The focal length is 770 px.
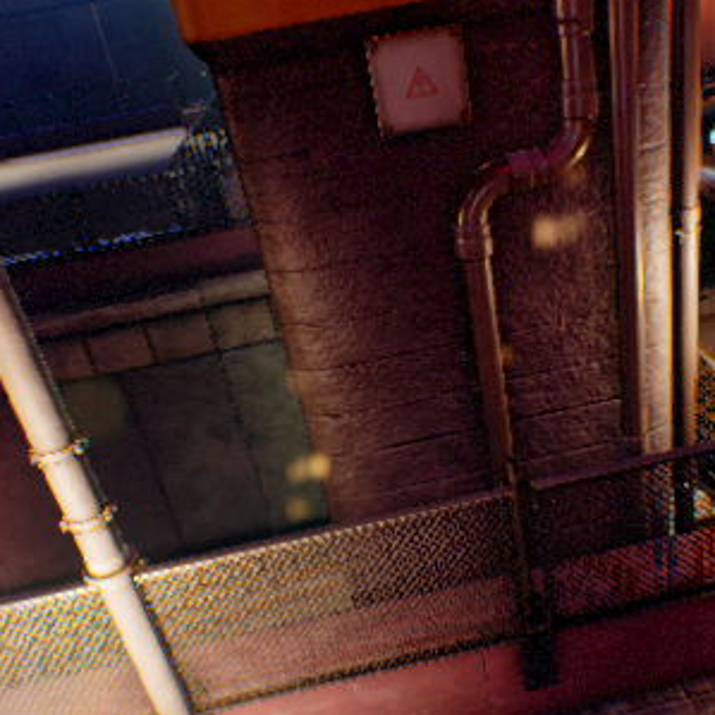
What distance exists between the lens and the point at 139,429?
16246 millimetres

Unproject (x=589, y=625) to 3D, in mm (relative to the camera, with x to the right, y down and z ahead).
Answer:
(1614, 1844, 5136)

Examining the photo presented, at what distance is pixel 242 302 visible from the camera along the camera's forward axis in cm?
1515

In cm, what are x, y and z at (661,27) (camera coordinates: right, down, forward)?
(205, -221, 499)

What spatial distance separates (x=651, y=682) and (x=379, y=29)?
492 cm

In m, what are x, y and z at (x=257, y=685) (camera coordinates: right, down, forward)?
(-0.61, 2.07, 4.89)

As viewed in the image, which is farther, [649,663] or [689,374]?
[689,374]

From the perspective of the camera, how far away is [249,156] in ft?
17.0

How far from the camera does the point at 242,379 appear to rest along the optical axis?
15.9 metres

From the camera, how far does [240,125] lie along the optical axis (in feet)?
16.7

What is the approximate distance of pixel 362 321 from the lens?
223 inches

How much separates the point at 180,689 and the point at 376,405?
2408mm

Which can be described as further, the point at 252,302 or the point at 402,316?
the point at 252,302

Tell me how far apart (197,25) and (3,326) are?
7.59 ft

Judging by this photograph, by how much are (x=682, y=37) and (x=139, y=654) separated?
5463 mm

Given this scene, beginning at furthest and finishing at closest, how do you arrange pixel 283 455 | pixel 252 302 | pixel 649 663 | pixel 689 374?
pixel 283 455
pixel 252 302
pixel 689 374
pixel 649 663

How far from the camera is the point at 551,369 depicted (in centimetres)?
596

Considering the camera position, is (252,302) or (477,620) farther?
(252,302)

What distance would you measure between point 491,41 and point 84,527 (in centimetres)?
378

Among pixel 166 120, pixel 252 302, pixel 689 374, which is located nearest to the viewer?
pixel 689 374

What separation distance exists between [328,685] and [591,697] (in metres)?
1.95

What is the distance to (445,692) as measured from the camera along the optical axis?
208 inches

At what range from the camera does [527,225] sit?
5436mm
